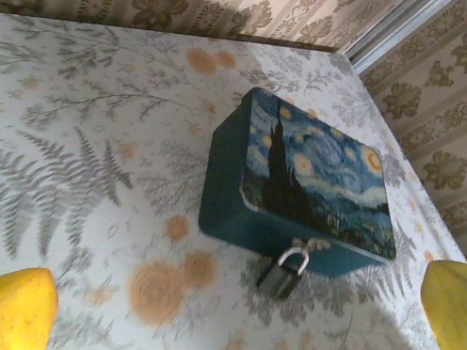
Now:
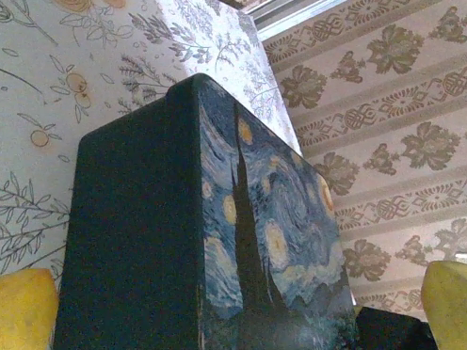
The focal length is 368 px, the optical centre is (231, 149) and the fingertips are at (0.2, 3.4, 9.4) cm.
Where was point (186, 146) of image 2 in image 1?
[246, 115]
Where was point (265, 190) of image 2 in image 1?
[297, 140]
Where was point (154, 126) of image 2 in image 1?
[237, 112]
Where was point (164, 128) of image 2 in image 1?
[239, 112]
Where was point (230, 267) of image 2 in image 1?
[263, 160]
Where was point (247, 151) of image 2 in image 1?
[285, 121]
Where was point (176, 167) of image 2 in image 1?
[241, 123]
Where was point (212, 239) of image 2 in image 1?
[253, 147]
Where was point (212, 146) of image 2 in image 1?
[259, 115]
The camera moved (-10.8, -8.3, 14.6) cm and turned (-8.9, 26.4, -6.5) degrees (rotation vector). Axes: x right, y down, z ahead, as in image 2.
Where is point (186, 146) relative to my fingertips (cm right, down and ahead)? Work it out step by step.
Same point in image 1: (246, 115)
Lens distortion: small
Without the rotation = (246, 115) rotated by (8.9, -26.4, 6.5) degrees = (73, 41)
Parallax in x = 73 - 186 = -113 px
Pixels from centre = 73 - 231 = -158 px
Depth = (focal length * move right - pixels from centre * move ahead) / parallax = (368 * (-10.8) - (-158) * 14.6) / (-113) = (-3974.4 - (-2306.8)) / (-113) = -1667.6 / (-113) = 14.8 cm
Right of the camera = (x - centre x) * depth / focal length = (186 - 231) * 14.8 / 368 = -1.8 cm
Down from the camera = (y - centre y) * depth / focal length = (146 - 149) * 14.8 / 368 = -0.1 cm
From the fingertips = (right, down, depth) - fingertips = (-1.8, -0.1, 14.8) - (0.2, 3.4, 9.4) = (-2.0, -3.5, 5.4) cm
Between the fingers? no
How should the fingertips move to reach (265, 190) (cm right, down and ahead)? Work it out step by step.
Same point in image 1: (297, 140)
Lens distortion: small
Without the rotation = (297, 140) rotated by (8.9, -26.4, 6.5) degrees = (128, 78)
Parallax in x = 128 - 265 = -137 px
Pixels from centre = 128 - 231 = -103 px
Depth = (focal length * move right - pixels from centre * move ahead) / parallax = (368 * (-10.8) - (-103) * 14.6) / (-137) = (-3974.4 - (-1503.8)) / (-137) = -2470.6 / (-137) = 18.0 cm
Right of the camera = (x - centre x) * depth / focal length = (265 - 231) * 18.0 / 368 = 1.7 cm
Down from the camera = (y - centre y) * depth / focal length = (190 - 149) * 18.0 / 368 = 2.0 cm
From the fingertips = (right, down, depth) - fingertips = (1.7, 2.0, 18.0) - (0.2, 3.4, 9.4) = (1.5, -1.4, 8.6) cm
Between the fingers? no
